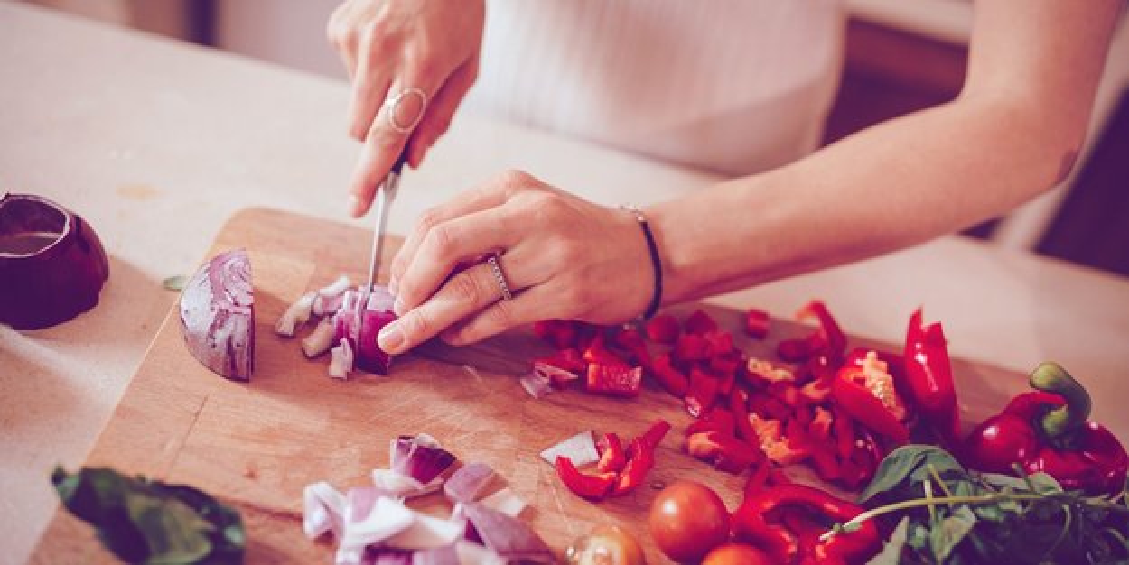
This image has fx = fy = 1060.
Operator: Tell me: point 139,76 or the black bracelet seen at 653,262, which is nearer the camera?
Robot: black bracelet seen at 653,262
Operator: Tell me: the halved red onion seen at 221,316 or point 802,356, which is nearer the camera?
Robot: halved red onion seen at 221,316
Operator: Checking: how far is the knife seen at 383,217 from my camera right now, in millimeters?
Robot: 615
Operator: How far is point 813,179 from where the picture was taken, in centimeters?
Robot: 66.0
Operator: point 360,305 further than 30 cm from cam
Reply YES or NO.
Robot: YES.
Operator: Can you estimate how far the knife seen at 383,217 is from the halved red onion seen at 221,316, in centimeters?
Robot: 11.1
